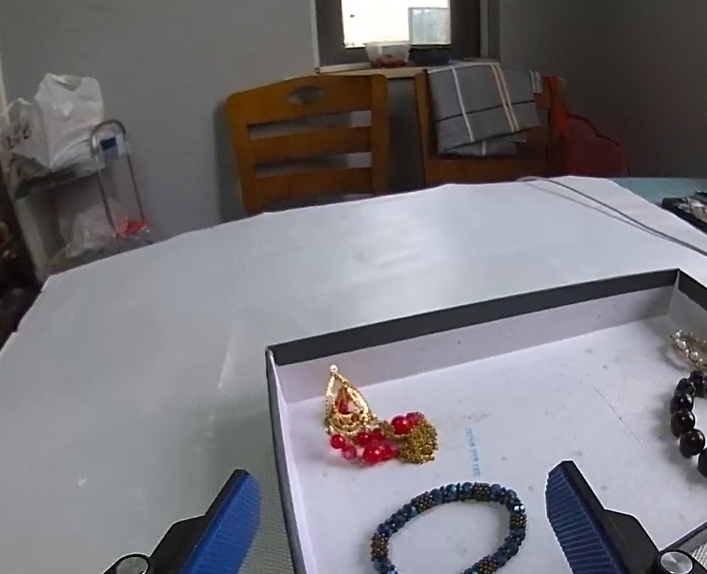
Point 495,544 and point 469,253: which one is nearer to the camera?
Point 495,544, it seems.

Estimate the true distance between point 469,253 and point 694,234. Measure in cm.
~29.2 cm

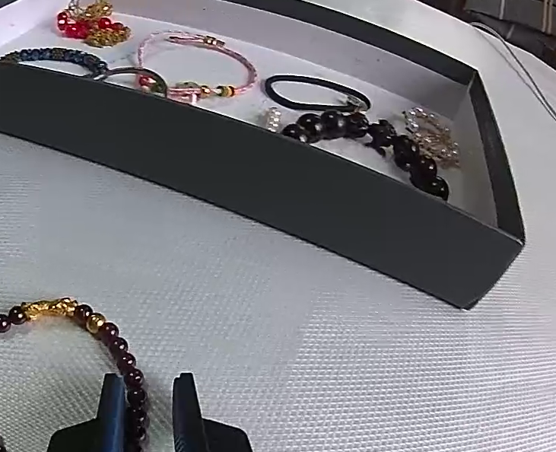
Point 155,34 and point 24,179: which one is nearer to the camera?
Point 24,179, it seems.

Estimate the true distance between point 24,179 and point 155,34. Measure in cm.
~15.7 cm

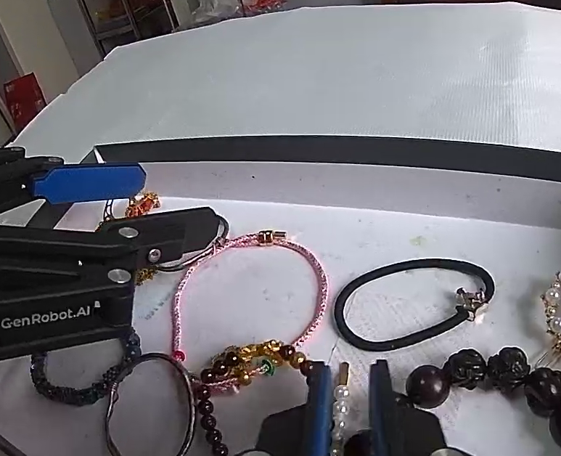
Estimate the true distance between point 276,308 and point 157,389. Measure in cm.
~5.9 cm

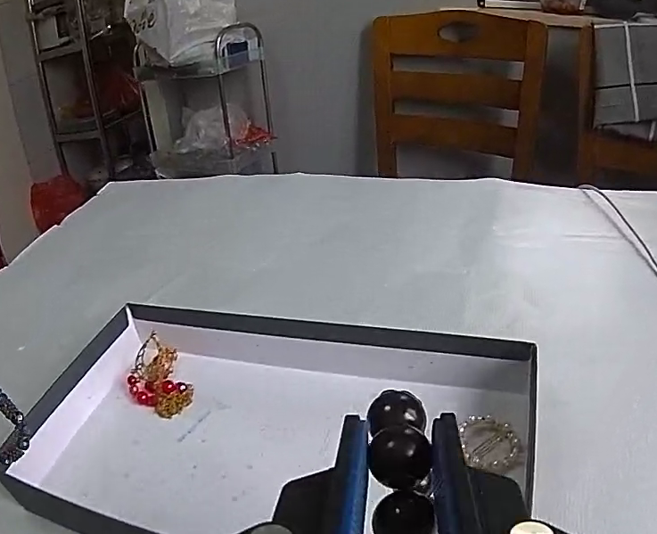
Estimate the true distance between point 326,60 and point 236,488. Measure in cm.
~121.3 cm

